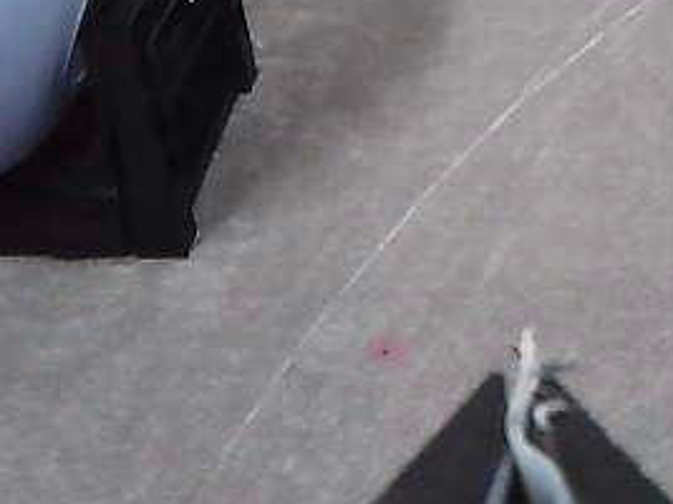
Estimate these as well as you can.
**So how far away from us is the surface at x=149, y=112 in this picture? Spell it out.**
Thirty-four centimetres

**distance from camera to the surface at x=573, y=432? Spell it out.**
Eleven centimetres

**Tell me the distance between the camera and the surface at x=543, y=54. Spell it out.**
Forty-five centimetres

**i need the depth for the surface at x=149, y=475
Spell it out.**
Twenty-nine centimetres

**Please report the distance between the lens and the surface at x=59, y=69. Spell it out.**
Thirty-two centimetres

